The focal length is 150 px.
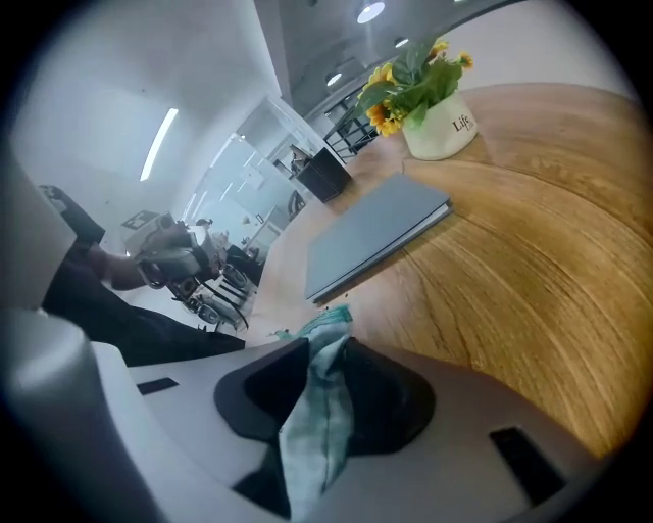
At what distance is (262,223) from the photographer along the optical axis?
3.02 m

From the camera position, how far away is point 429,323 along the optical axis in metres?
0.10

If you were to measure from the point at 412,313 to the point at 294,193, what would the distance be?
289.3 cm

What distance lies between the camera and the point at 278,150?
296.3 centimetres

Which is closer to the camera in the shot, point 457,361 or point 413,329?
point 457,361

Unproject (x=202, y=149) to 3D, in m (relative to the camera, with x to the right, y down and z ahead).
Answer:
(-2.414, -2.169, 2.077)

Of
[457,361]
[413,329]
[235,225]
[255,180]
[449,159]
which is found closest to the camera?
[457,361]

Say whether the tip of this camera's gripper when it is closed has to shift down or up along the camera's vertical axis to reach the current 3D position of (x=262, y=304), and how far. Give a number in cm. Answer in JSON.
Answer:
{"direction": "down", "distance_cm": 5.6}

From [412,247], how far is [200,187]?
3864mm

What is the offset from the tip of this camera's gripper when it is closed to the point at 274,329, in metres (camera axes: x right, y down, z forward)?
(-0.091, 0.070, 0.157)

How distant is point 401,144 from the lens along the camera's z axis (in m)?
0.32

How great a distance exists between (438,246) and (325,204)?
0.37 meters

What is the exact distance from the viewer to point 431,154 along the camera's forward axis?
0.19 meters

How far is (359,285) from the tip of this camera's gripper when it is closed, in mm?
90

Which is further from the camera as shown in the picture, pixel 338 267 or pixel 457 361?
pixel 338 267

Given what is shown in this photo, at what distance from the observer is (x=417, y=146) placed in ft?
0.64

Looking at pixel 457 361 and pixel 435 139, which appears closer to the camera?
pixel 457 361

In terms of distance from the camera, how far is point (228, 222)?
297.2cm

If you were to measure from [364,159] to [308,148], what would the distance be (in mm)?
3367

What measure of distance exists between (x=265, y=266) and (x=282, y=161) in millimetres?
3590

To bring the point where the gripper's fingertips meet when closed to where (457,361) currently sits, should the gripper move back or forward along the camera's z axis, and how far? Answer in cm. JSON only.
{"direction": "back", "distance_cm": 3.2}

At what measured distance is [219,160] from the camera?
2318mm

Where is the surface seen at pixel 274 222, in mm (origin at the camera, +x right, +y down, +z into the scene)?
(-1083, -820, 3001)

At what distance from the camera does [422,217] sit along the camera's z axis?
0.15 meters

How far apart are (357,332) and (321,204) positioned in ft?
1.38

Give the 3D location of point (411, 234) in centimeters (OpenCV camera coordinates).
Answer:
(8.9, -3.0, 15.1)

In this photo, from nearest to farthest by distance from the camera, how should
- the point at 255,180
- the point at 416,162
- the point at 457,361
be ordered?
1. the point at 457,361
2. the point at 416,162
3. the point at 255,180
